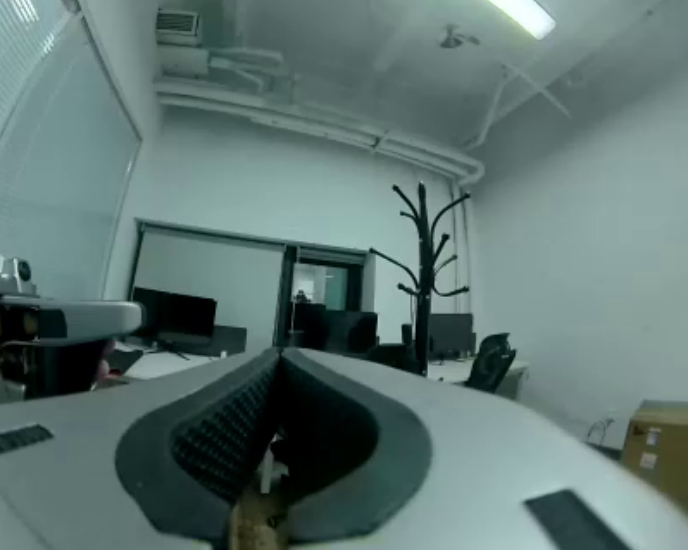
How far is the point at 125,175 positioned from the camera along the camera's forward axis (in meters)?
1.44

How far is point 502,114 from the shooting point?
2.71 metres

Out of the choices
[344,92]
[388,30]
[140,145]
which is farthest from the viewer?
[344,92]

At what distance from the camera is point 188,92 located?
1.59m

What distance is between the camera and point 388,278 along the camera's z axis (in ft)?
9.23

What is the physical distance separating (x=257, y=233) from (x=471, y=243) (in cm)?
260.3

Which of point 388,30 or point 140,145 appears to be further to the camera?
point 388,30

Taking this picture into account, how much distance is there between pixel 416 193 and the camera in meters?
3.06

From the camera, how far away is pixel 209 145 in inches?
79.51

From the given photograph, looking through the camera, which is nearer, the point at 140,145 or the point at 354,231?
the point at 140,145

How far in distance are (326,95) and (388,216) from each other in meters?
1.52

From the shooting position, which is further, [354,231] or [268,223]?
[354,231]

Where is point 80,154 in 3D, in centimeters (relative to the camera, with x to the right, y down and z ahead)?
(-143.4, -60.6, 86.2)

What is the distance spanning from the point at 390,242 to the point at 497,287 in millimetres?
1395

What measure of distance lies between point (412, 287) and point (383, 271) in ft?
1.36

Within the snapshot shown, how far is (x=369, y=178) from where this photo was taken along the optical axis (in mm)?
2768

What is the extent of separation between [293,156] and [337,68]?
1.13 metres

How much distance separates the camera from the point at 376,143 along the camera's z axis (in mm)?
2489

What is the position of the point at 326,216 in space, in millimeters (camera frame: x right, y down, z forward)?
(-158, -568, 2520)

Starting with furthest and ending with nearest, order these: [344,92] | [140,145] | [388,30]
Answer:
[344,92]
[388,30]
[140,145]

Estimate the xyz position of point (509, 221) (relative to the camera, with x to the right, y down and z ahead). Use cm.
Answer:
(192.6, -52.8, 287.5)

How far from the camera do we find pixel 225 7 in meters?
1.38

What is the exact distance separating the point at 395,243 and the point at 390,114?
1.58 m
